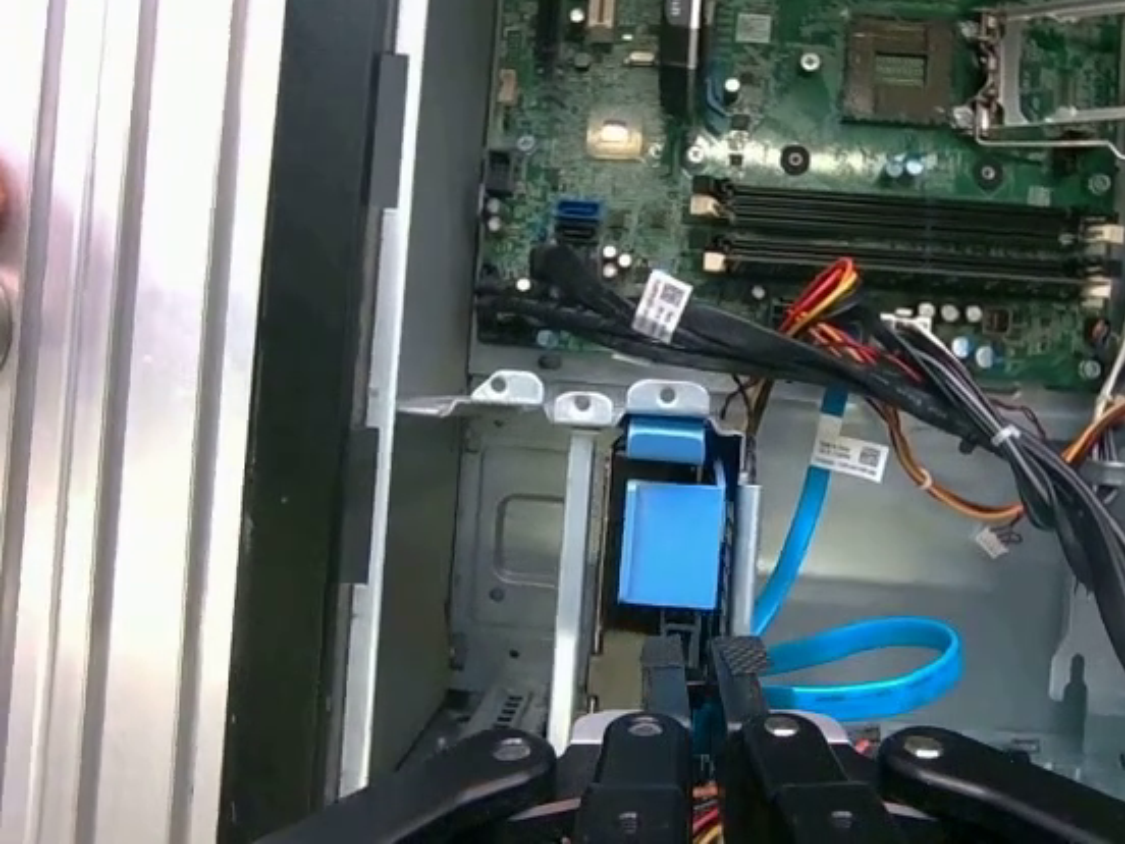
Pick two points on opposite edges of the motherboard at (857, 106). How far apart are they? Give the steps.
Physical span ≈ 23.5 cm
Edge pixels: (497, 75), (1110, 129)
Span in pixels = √((1110 − 497)² + (129 − 75)²) = 615 px
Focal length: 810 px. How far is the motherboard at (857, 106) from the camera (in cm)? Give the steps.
Distance = focal length × physical span ÷ span in pixels = 810 × 23.5 ÷ 615 = 31.0 cm
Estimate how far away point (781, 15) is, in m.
0.319
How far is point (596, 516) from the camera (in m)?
0.179
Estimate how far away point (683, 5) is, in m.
0.249
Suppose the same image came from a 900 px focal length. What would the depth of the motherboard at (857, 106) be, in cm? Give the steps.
Distance = focal length × physical span ÷ span in pixels = 900 × 23.5 ÷ 615 = 34.4 cm
